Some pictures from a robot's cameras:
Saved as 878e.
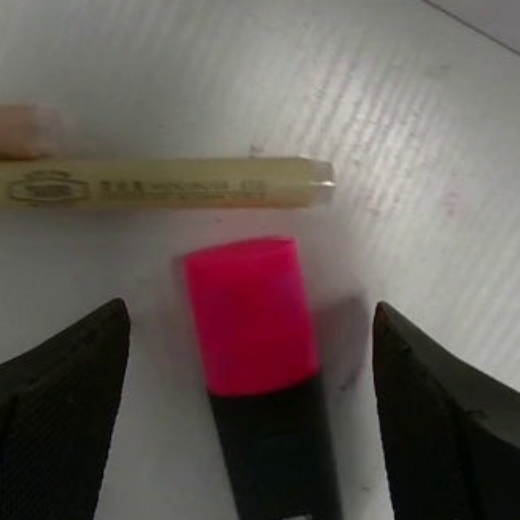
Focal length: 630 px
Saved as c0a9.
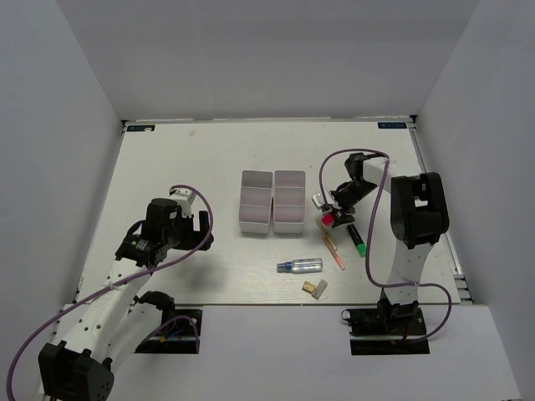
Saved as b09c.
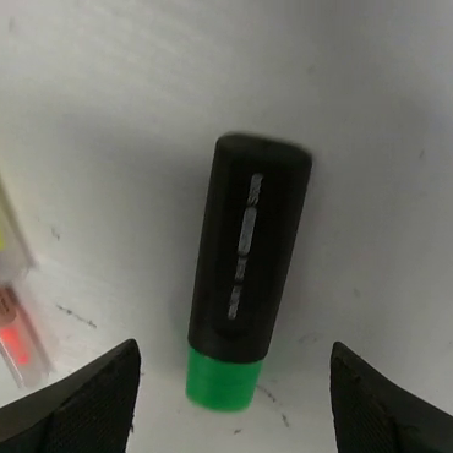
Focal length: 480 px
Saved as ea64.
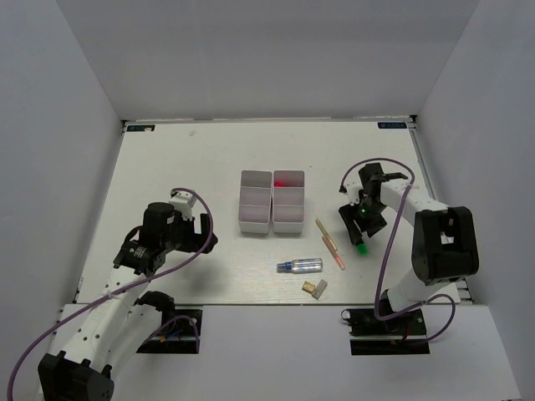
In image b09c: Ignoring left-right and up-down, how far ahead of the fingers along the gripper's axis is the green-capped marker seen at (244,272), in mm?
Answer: 9 mm
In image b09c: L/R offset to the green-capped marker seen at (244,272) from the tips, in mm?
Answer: 4 mm right
